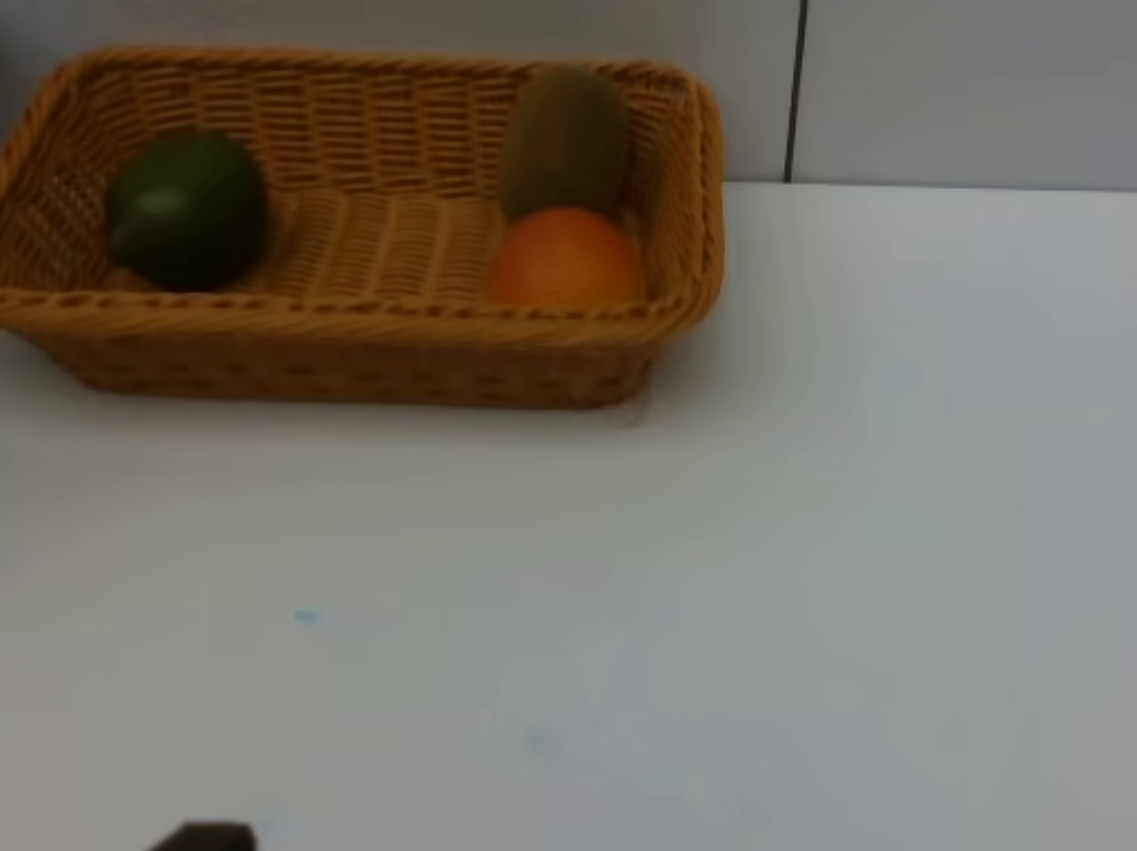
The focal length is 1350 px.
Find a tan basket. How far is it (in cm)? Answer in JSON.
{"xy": [377, 149], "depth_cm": 65.4}
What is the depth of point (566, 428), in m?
0.56
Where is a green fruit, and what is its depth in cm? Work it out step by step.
Position in the image: (185, 204)
Edge pixels: (105, 209), (269, 209)
Apparent size = 269 - 105 = 164 px
True size ≈ 6.7 cm
Distance from the camera = focal length × true size / apparent size = 1350 × 6.7 / 164 = 55.2 cm
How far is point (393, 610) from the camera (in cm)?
48.8
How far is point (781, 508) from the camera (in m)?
0.53
